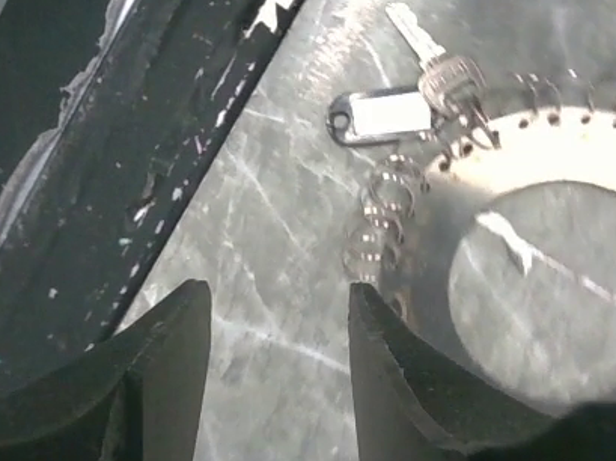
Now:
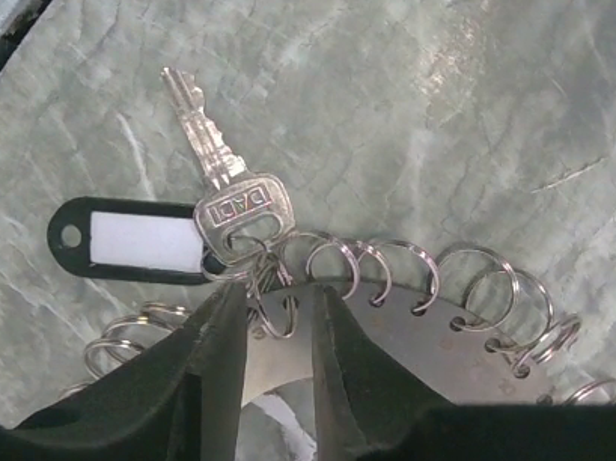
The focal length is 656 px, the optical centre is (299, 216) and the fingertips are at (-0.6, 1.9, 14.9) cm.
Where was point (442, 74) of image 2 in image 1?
out of view
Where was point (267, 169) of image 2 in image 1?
[462, 53]
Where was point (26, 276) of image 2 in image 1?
[312, 156]
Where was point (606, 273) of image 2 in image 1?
out of view
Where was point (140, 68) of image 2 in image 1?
[373, 8]
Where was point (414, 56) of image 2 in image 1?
out of view
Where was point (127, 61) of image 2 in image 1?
[365, 6]
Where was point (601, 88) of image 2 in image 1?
out of view
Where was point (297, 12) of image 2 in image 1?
out of view
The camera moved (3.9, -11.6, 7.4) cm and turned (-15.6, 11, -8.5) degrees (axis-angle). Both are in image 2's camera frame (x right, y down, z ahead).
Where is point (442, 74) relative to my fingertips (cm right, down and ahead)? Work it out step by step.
Same point in image 1: out of view, so can't triangulate
Depth by eye ≈ 16.5 cm
Right of the camera = (x − centre x) × depth ÷ focal length = (442 − 299) × 16.5 ÷ 656 = 3.6 cm
Down from the camera = (y − centre y) × depth ÷ focal length = (74 − 216) × 16.5 ÷ 656 = -3.6 cm
From the fingertips = (right, down, depth) − fingertips = (3.6, -3.6, 16.5) − (-0.6, 1.9, 14.9) = (4.2, -5.5, 1.6) cm
Between the fingers? no
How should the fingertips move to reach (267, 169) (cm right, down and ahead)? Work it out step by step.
Same point in image 1: (462, 53)
Lens distortion: small
With the camera's turn undone = (462, 53) rotated by (15.6, -11, 8.5) degrees = (380, -126)
Shift in y = -126 − 169 = -295 px
Pixels from centre = -126 − 216 = -342 px
Depth = (focal length × move down − pixels from centre × move ahead) ÷ shift = (656 × (-11.6) − (-342) × 7.4) ÷ (-295) = (-7609.6 − (-2530.8)) ÷ (-295) = -5078.8 ÷ (-295) = 17.2 cm
Right of the camera = (x − centre x) × depth ÷ focal length = (267 − 299) × 17.2 ÷ 656 = -0.8 cm
Down from the camera = (y − centre y) × depth ÷ focal length = (169 − 216) × 17.2 ÷ 656 = -1.2 cm
From the fingertips = (right, down, depth) − fingertips = (-0.8, -1.2, 17.2) − (-0.6, 1.9, 14.9) = (-0.2, -3.1, 2.3) cm
Between the fingers? no
